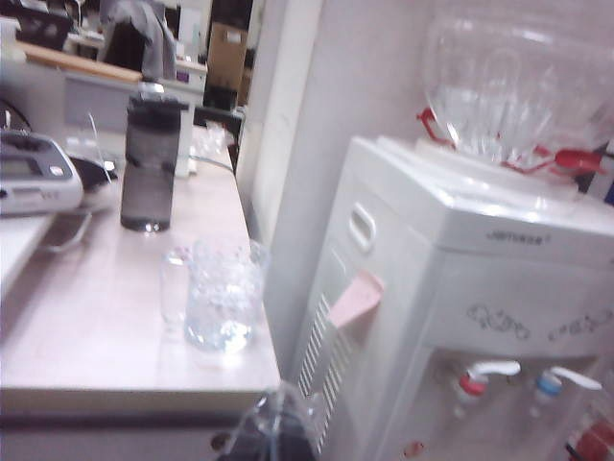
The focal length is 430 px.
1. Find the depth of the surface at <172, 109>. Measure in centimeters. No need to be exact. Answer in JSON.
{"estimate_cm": 60}
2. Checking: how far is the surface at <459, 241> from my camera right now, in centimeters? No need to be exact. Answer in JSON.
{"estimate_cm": 39}
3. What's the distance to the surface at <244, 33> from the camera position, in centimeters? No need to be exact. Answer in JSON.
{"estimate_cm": 360}
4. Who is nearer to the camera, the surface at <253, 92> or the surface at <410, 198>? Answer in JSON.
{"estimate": "surface at <410, 198>"}
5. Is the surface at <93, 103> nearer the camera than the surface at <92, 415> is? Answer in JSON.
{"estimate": false}
